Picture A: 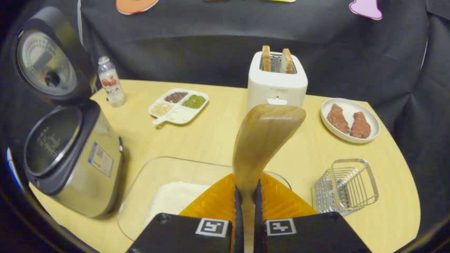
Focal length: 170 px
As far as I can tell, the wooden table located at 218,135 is 42cm from the camera.
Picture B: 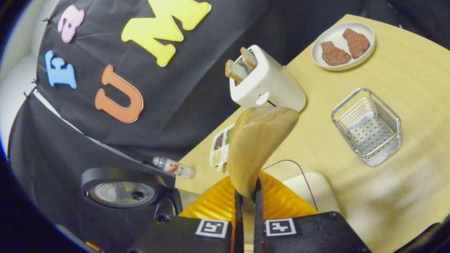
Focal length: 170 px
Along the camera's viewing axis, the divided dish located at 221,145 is 65cm out.
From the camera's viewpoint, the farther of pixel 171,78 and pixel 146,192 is pixel 171,78.
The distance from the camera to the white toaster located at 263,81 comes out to 34cm.
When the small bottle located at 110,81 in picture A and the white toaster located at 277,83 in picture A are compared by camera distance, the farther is the small bottle.
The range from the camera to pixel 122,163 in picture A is 35cm.
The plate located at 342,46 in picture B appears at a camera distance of 34cm.
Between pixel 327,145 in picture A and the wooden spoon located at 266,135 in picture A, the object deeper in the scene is pixel 327,145 in picture A.
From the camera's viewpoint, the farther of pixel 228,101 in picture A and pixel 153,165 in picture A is pixel 228,101 in picture A.
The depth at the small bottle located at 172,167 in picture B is 66cm.
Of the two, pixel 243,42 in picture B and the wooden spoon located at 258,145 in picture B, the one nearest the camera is the wooden spoon located at 258,145 in picture B.
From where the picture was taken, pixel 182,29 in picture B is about 57cm away.
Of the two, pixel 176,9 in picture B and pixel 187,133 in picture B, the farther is pixel 187,133 in picture B.
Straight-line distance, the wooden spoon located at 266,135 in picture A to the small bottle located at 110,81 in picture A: 55cm.
